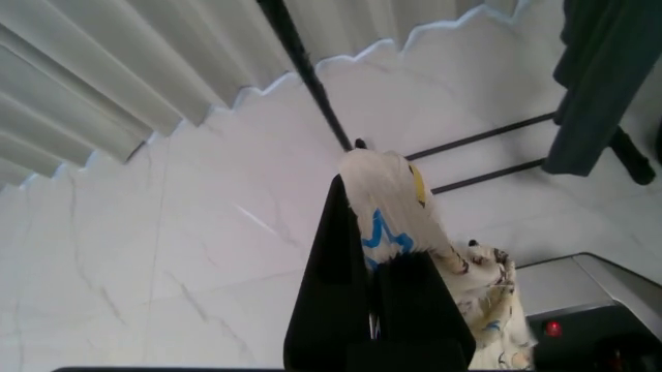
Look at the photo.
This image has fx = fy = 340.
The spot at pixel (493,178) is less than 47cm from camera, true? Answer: no
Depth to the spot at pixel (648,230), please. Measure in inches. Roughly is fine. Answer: 33in.
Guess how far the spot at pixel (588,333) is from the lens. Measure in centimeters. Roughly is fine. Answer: Somewhere near 62cm.
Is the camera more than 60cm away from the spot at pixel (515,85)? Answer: yes
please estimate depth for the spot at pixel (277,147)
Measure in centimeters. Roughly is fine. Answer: About 134cm.
